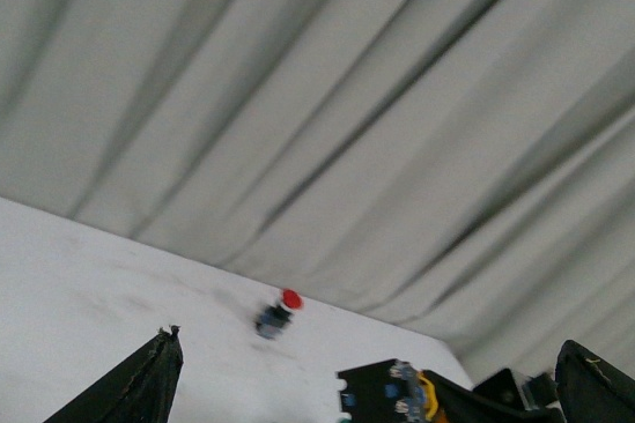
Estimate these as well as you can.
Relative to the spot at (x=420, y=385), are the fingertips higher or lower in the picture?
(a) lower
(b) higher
b

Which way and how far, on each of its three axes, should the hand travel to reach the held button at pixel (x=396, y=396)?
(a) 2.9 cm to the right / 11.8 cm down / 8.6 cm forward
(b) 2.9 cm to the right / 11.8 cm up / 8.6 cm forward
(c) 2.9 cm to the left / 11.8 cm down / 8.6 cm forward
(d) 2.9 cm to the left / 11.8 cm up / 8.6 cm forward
a

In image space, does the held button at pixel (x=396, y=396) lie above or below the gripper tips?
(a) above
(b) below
b

